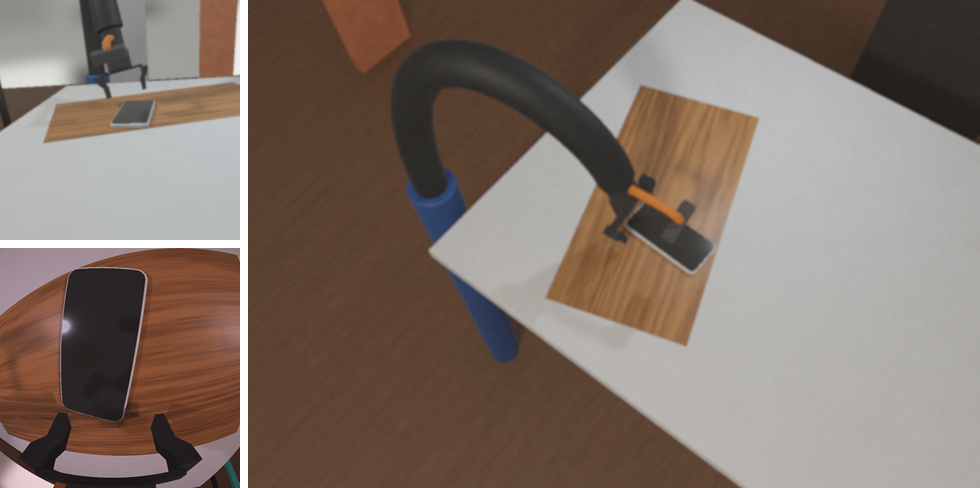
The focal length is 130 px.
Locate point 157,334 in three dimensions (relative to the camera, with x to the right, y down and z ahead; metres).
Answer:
(0.034, -0.030, 0.112)

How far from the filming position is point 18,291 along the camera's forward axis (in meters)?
0.114

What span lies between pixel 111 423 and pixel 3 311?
22.2cm

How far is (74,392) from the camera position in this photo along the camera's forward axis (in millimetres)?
133

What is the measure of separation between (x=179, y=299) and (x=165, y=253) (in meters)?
0.049

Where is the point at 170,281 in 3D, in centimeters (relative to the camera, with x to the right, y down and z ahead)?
(4.7, -7.8, 9.4)

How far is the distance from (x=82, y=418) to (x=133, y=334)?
0.120 meters

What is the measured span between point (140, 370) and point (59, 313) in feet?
0.329

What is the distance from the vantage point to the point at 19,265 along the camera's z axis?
0.100 m

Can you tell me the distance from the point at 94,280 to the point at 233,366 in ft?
0.552

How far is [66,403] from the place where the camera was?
0.460ft

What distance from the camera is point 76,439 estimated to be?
0.171 meters

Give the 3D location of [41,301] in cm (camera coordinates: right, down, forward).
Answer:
(-8.8, -7.4, 11.5)

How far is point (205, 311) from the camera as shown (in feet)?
0.321

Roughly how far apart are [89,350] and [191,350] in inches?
3.79

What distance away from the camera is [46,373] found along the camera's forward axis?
141 millimetres

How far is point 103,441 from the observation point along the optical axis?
0.537 ft

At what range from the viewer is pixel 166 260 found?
8.7 cm
